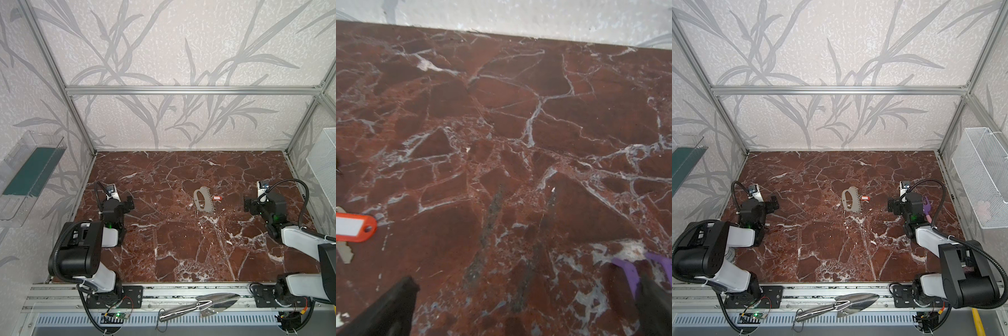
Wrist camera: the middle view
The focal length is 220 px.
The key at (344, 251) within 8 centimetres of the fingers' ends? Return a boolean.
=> false
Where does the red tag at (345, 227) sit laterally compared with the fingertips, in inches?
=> left: 6.0 inches
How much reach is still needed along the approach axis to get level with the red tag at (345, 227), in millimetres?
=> around 86 millimetres
